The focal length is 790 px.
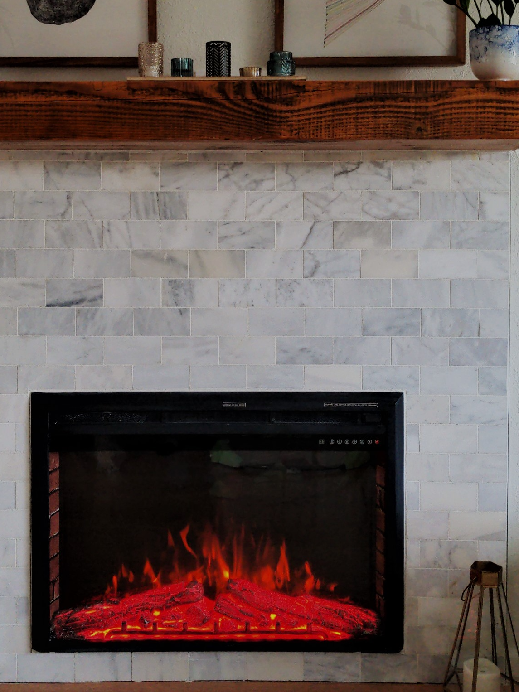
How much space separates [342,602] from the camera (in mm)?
2130

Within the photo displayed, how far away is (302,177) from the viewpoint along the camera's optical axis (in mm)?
1953

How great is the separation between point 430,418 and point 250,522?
53 cm

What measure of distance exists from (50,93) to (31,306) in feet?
1.84

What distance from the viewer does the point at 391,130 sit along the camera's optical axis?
1708 mm

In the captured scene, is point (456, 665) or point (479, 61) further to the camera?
point (456, 665)

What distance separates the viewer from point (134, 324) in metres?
1.99

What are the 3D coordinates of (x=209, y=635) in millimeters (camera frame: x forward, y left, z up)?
(2089, 130, -724)

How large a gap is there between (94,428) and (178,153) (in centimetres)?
72

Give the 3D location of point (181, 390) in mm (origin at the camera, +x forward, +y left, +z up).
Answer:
(2013, 197, -109)

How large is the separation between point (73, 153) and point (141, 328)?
1.54ft

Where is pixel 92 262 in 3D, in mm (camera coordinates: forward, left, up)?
(1958, 420, 209)

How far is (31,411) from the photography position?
78.8 inches

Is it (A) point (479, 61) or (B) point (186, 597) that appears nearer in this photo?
(A) point (479, 61)

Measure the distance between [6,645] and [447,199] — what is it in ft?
5.18

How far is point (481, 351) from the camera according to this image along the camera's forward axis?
2.04 m

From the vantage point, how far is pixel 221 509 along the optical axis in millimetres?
2092

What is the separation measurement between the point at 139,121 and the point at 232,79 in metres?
0.22

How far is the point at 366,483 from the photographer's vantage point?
6.88 feet

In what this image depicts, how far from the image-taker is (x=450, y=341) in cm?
203
